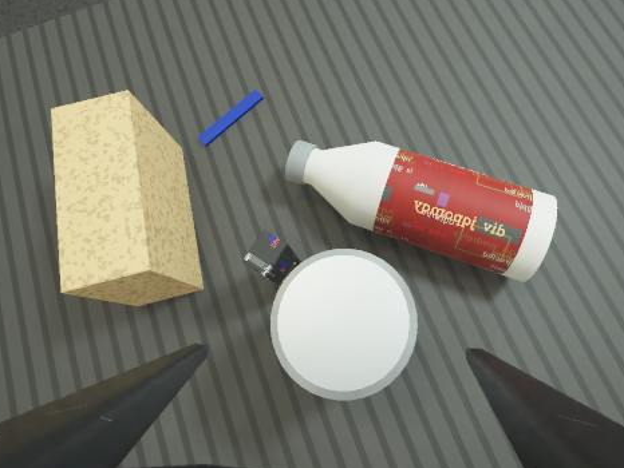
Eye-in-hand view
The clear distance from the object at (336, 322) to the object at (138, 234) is 8 cm.
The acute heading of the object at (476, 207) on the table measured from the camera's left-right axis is 21 degrees.
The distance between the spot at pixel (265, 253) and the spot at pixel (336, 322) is 7 cm.
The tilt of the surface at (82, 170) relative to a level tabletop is 0 degrees.
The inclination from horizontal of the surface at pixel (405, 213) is 40 degrees.
